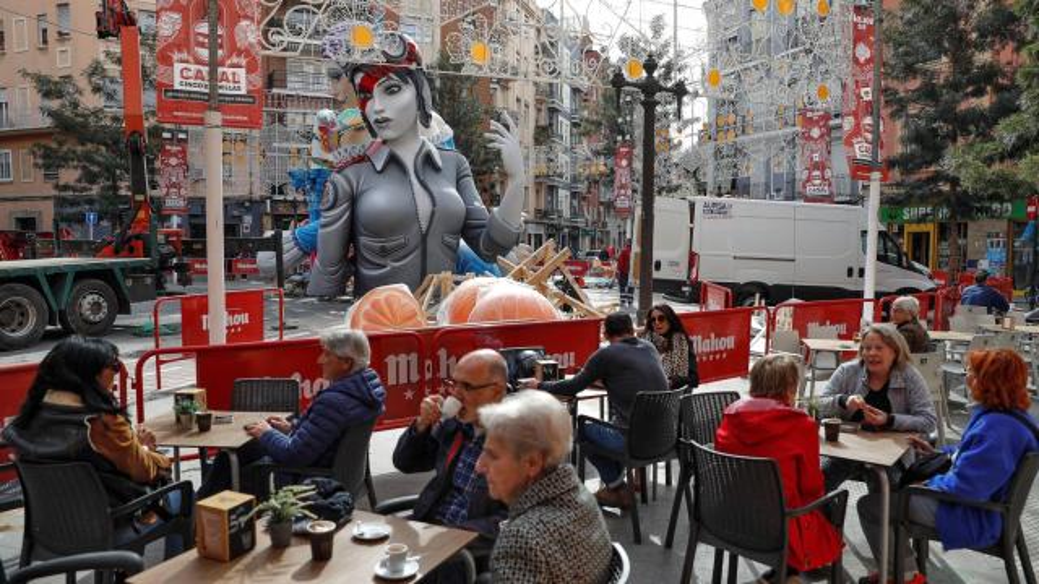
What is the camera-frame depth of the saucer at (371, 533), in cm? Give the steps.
Edge pixels: (351, 531), (391, 531)
Physical size across the view ≈ 15.1 cm
Size in pixels = 391 - 351 = 40 px
Focal length ≈ 800 px
Distance = focal length * physical size / size in pixels = 800 * 15.1 / 40 = 302.0 cm
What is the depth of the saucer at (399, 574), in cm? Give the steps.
Edge pixels: (374, 573), (419, 566)
Physical size across the view ≈ 15.3 cm
Size in pixels = sqrt((419 - 374)^2 + (573 - 566)^2) = 46 px
Distance = focal length * physical size / size in pixels = 800 * 15.3 / 46 = 266.1 cm
